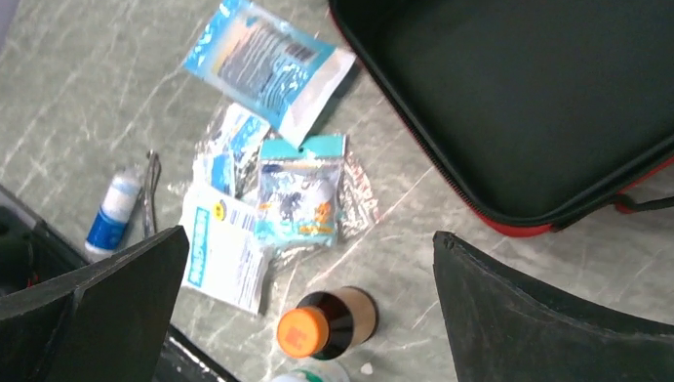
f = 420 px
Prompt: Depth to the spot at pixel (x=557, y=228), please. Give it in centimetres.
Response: about 25.3 centimetres

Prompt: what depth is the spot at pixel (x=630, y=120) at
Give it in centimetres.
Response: about 28.4 centimetres

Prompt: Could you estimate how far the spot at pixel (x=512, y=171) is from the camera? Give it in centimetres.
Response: about 30.7 centimetres

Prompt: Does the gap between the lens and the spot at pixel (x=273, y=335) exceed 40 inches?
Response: no

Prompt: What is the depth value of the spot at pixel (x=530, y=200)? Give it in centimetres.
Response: about 30.0 centimetres

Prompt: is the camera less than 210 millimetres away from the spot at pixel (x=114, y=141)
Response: no

